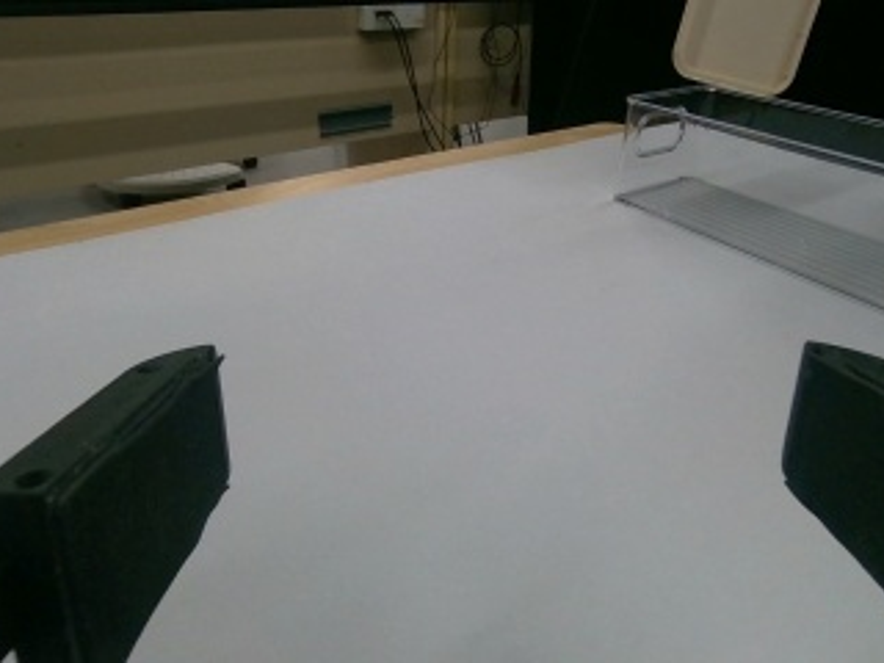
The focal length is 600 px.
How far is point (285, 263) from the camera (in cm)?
34.8
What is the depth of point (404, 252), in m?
0.365
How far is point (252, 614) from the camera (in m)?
0.166
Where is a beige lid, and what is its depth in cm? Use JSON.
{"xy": [744, 42], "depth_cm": 41.0}
